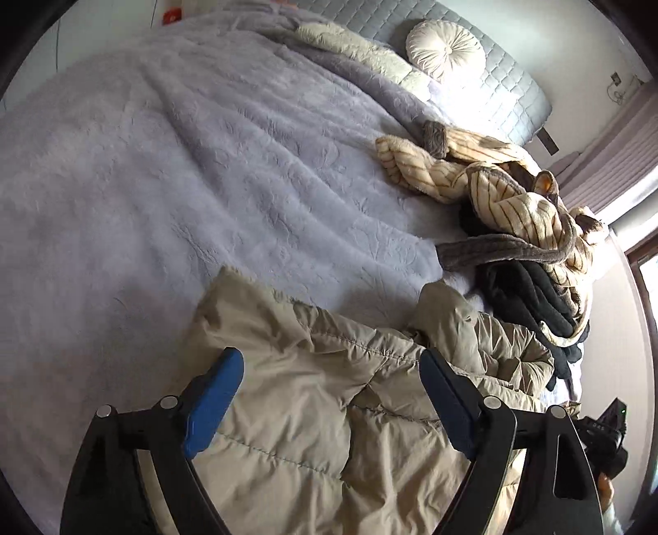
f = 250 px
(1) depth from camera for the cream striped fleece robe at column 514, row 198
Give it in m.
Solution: approximately 0.281 m
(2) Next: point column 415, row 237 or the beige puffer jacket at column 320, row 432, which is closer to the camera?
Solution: the beige puffer jacket at column 320, row 432
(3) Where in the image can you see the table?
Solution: no table in view
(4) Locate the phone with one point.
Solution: not in the image
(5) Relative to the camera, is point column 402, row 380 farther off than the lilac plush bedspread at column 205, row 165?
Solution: no
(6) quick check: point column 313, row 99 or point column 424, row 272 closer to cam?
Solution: point column 424, row 272
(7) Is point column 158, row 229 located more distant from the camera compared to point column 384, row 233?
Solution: no
